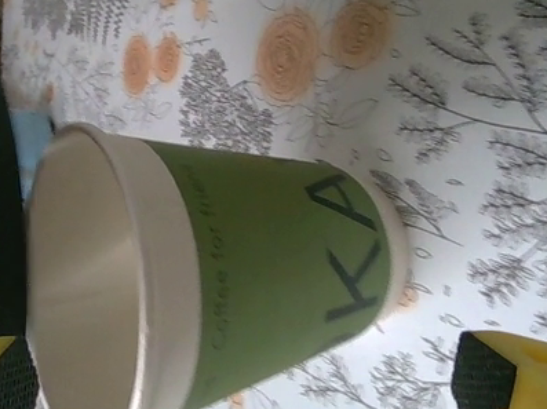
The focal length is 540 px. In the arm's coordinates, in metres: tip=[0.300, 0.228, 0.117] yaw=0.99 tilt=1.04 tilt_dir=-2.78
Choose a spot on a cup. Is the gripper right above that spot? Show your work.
Cup: at (277, 265)
Spot straight below the gripper: (533, 292)
Error right in the image ≈ -0.032 m
Error up in the image ≈ 0.010 m
Image right, in the arm's axes = (cos(yaw), sin(yaw)) = (cos(0.99), sin(0.99)) = (0.549, 0.836)
Image up, in the arm's axes = (-sin(yaw), cos(yaw)) = (-0.836, 0.549)
Move = error right × image right + error up × image up = -0.032 × (0.549, 0.836) + 0.010 × (-0.836, 0.549) = (-0.026, -0.021) m
Goal = tip + move = (0.300, 0.228) + (-0.026, -0.021) = (0.274, 0.207) m
Length of the move = √((-0.026)² + (-0.021)²) = 0.033 m
Lined up (within 0.02 m)? 0.033 ≥ 0.02, so no
